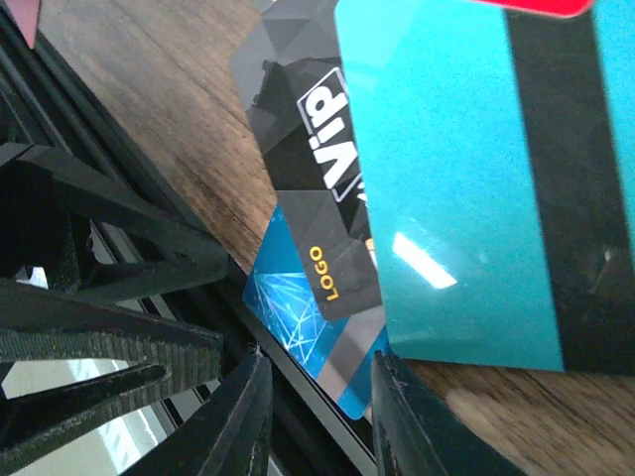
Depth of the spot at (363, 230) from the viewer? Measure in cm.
9.6 cm.

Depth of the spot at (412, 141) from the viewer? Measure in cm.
8.5 cm.

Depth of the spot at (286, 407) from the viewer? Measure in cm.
13.8 cm.

